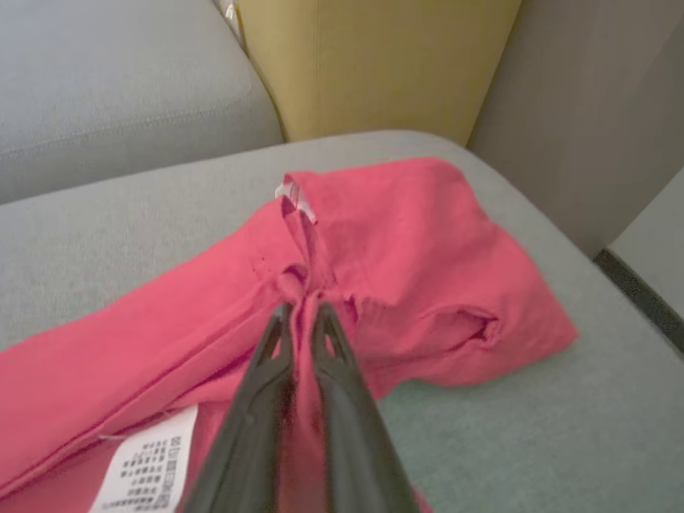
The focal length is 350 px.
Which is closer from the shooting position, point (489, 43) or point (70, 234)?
point (70, 234)

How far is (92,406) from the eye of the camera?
137 millimetres

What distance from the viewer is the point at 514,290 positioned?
0.628 feet

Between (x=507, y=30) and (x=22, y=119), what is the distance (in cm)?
64.5

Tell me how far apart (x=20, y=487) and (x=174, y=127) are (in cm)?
45.6

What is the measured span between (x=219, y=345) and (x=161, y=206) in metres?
0.175

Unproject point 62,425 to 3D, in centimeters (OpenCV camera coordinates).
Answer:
(-12.1, 7.4, 13.2)

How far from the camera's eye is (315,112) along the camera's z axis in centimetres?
51.1

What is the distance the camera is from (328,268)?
0.562 feet

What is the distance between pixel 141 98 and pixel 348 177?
0.399m

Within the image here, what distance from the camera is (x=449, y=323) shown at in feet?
0.583

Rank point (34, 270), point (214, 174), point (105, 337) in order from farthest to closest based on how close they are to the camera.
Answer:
point (214, 174), point (34, 270), point (105, 337)

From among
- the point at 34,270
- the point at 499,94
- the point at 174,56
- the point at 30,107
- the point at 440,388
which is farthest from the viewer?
the point at 499,94

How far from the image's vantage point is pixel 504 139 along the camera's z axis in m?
0.617

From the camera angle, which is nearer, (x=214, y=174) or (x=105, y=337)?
(x=105, y=337)

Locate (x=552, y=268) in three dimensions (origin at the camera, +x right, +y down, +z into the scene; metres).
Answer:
(0.141, 0.009, 0.254)

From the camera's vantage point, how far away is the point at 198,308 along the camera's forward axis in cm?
17.1

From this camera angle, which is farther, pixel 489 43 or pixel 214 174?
pixel 489 43

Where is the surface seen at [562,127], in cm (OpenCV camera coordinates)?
(29.7, -17.4, 52.2)

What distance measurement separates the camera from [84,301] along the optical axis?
0.203m

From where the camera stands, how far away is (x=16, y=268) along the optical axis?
21.8cm

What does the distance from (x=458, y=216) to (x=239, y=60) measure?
0.474 m

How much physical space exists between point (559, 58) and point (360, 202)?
0.459 m
